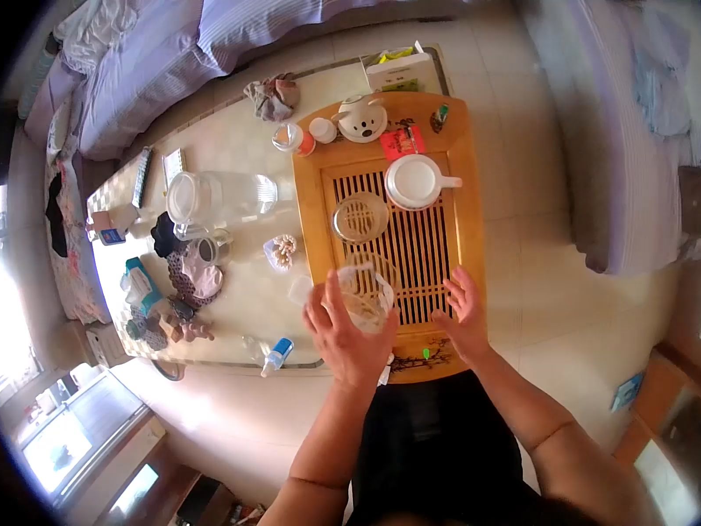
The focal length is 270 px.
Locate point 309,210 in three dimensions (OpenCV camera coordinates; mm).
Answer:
(-75, -94, 478)

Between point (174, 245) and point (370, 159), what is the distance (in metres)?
0.579

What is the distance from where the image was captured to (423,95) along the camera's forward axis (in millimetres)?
403

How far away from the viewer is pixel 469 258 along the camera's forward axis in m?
0.442

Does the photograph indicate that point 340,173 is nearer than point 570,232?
Yes

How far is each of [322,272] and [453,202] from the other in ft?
0.870

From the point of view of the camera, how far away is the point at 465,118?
0.405 metres

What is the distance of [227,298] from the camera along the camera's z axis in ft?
2.129

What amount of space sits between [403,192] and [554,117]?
98.4cm

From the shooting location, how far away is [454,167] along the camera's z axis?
41.9cm

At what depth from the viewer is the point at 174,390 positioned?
1628mm

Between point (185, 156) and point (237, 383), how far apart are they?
1.225m

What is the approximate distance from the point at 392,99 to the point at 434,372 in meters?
0.542

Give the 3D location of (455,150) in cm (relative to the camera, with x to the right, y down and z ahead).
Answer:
(18.0, -19.9, 41.5)

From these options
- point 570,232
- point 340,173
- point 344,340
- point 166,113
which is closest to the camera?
point 344,340

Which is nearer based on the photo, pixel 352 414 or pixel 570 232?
pixel 352 414

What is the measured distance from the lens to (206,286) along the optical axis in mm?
635

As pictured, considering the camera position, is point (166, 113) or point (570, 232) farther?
point (166, 113)

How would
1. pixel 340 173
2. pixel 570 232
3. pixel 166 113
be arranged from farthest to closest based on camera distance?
1. pixel 166 113
2. pixel 570 232
3. pixel 340 173

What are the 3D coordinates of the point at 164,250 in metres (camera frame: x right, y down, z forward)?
(-0.531, -0.030, 0.631)

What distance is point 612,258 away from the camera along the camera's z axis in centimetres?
52.0

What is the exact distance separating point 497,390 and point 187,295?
76.6 cm

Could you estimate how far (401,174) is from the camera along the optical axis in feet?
1.174
